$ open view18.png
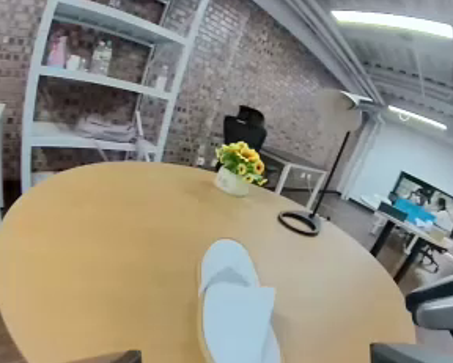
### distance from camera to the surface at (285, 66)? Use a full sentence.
The camera is separated from the surface at (285, 66) by 3.44 m.

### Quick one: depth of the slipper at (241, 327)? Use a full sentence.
Looking through the camera, the slipper at (241, 327) is about 0.25 m away.

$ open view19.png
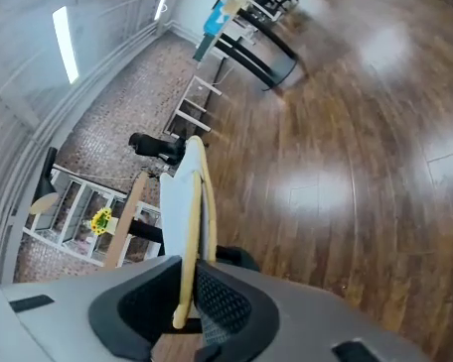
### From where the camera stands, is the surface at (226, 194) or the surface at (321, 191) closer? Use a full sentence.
Of the surface at (226, 194) and the surface at (321, 191), the lower depth value goes to the surface at (321, 191).

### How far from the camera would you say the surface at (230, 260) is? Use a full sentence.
The estimated depth of the surface at (230, 260) from the camera is 0.90 m.

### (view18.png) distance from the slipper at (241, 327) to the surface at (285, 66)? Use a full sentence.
The segment joining the slipper at (241, 327) and the surface at (285, 66) has a length of 3.81 m.

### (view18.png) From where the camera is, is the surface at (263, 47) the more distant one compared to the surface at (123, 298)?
yes

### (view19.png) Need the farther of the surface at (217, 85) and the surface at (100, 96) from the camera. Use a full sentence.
Between the surface at (217, 85) and the surface at (100, 96), the one lying at greater depth is the surface at (217, 85).

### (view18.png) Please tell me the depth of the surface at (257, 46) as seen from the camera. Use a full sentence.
Judging by eye, the surface at (257, 46) is 3.00 m from the camera.

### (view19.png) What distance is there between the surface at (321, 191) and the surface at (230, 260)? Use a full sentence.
The 3D distance between the surface at (321, 191) and the surface at (230, 260) comes to 0.65 m.

